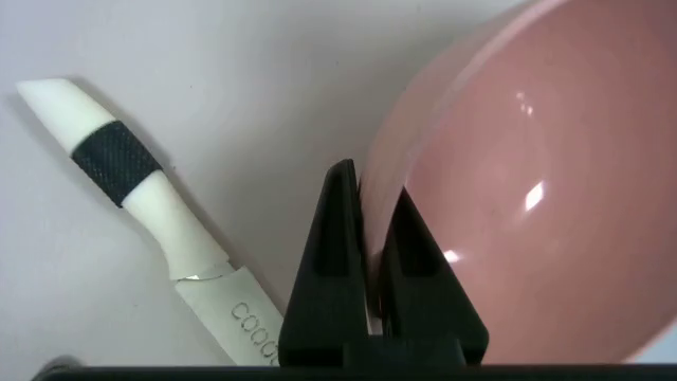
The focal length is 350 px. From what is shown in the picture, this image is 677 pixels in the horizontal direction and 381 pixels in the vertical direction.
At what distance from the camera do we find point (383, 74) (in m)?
0.193

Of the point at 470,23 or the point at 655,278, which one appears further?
the point at 470,23

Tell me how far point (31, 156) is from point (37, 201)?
0.78 inches

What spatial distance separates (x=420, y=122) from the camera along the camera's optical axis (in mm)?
79

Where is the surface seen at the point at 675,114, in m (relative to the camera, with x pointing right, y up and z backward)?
(0.125, 0.030, -0.126)

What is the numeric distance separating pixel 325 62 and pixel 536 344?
0.167m

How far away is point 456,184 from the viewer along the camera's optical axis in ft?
0.495

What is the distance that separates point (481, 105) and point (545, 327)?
3.95 inches

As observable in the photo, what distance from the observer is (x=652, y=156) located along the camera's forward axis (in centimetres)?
13.8

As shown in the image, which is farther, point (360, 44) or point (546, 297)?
point (360, 44)

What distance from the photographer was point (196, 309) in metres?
0.154

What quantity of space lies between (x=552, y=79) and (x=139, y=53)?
18.0 cm

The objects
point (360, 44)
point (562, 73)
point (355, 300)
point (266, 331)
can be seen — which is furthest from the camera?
point (360, 44)

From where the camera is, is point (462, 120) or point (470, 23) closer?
point (462, 120)

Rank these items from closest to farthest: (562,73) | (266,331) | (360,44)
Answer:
(562,73)
(266,331)
(360,44)

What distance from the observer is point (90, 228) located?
0.153 meters

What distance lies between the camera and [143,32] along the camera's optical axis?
0.164m

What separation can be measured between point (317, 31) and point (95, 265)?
156 millimetres

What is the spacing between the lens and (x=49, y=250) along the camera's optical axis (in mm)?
148

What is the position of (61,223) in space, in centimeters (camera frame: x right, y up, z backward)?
(-11.8, -1.2, -15.0)

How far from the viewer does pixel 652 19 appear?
10.7cm

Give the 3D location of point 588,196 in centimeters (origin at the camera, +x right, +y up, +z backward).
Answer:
(11.3, 0.0, -15.4)

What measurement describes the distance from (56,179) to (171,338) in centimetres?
8.6
